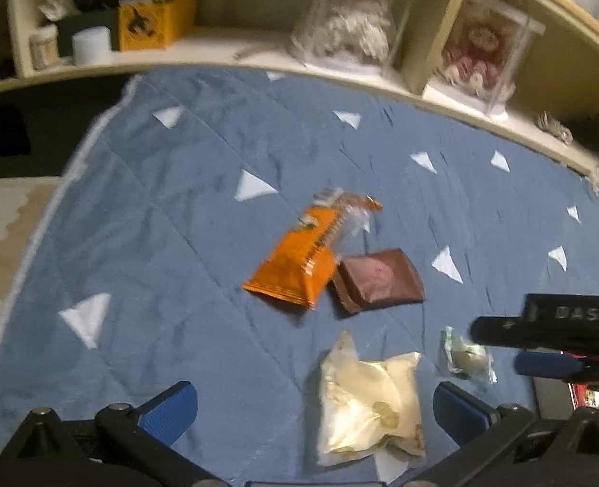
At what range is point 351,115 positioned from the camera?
1.458ft

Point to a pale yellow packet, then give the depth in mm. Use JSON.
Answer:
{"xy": [369, 407], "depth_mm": 214}

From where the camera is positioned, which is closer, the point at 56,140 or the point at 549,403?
the point at 549,403

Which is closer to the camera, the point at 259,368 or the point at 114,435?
the point at 114,435

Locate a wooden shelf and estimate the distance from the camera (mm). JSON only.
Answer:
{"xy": [268, 57], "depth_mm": 532}

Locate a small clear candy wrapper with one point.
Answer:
(465, 359)

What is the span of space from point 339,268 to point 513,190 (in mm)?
329

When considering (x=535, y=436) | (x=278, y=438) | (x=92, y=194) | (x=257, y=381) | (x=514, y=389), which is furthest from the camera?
(x=92, y=194)

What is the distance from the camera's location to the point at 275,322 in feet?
0.851

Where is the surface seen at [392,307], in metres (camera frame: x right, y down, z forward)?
(0.079, 0.054, 0.294)

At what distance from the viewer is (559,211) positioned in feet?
1.479

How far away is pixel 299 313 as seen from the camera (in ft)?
0.882

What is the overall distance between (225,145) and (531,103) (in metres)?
0.779

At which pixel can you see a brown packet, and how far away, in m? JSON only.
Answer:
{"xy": [378, 283], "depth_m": 0.291}

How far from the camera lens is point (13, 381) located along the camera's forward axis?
18.4 cm

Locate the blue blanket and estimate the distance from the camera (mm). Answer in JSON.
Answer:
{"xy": [163, 220], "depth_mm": 290}

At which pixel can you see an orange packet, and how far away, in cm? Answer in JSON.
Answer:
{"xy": [307, 259], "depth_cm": 26.1}

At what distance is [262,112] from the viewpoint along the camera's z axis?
41.0 cm

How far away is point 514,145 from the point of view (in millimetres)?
523

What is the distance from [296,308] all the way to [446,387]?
0.163m

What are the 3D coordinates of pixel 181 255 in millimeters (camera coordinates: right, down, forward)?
(-93, 8, 273)

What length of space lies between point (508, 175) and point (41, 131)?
0.849 metres

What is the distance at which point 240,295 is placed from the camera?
0.264m
